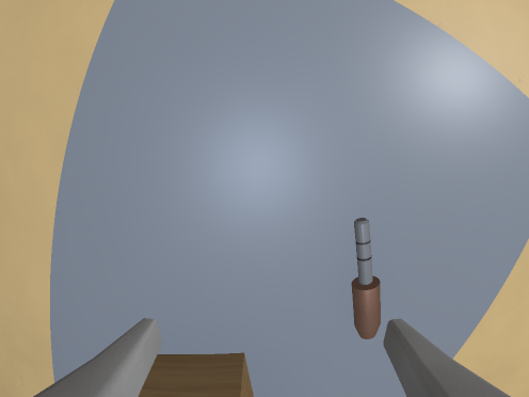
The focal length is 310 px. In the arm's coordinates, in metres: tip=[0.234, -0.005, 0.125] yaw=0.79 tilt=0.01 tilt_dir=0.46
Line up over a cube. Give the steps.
Cube: at (198, 395)
Where the gripper would land: (271, 285)
Offset right in the image ≈ -0.034 m
Offset up in the image ≈ -0.044 m
Image right, in the arm's axes = (cos(yaw), sin(yaw)) = (cos(0.79), sin(0.79)) = (0.704, 0.710)
Image up, in the arm's axes = (-sin(yaw), cos(yaw)) = (-0.710, 0.704)
Move = offset right × image right + offset up × image up = -0.034 × (0.704, 0.710) + (-0.044) × (-0.710, 0.704) = (0.007, -0.055) m
Target = tip + move = (0.234, -0.005) + (0.007, -0.055) = (0.241, -0.060) m
Length of the move = √(0.007² + (-0.055)²) = 0.055 m
Lined up to begin with (within 0.02 m)? 0.055 ≥ 0.02, so no
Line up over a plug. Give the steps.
Plug: at (365, 285)
Where the gripper would land: (271, 285)
Offset right in the image ≈ 0.041 m
Offset up in the image ≈ 0.004 m
Image right, in the arm's axes = (cos(yaw), sin(yaw)) = (cos(0.79), sin(0.79)) = (0.704, 0.710)
Image up, in the arm's axes = (-sin(yaw), cos(yaw)) = (-0.710, 0.704)
Move = offset right × image right + offset up × image up = 0.041 × (0.704, 0.710) + 0.004 × (-0.710, 0.704) = (0.026, 0.032) m
Target = tip + move = (0.234, -0.005) + (0.026, 0.032) = (0.260, 0.027) m
Length of the move = √(0.026² + 0.032²) = 0.041 m
Lined up to begin with (within 0.02 m)? 0.041 ≥ 0.02, so no
